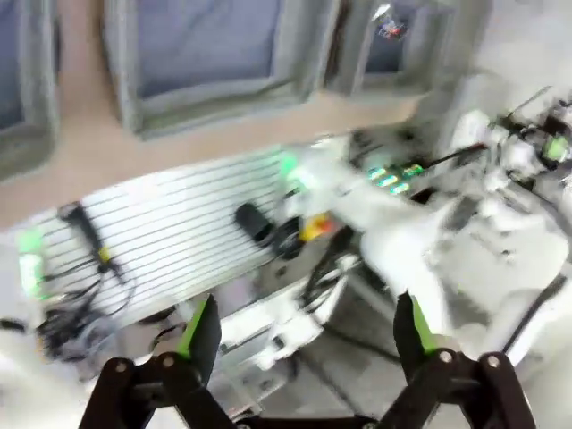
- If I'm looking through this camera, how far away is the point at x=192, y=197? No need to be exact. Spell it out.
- Seventy-one centimetres
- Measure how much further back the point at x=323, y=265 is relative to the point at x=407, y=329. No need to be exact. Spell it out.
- Ninety-six centimetres
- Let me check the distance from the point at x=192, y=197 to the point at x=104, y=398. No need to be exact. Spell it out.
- Sixty-six centimetres
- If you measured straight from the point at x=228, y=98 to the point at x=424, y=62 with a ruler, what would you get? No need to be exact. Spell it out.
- Forty-eight centimetres
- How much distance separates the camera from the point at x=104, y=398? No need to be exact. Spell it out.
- Eight centimetres
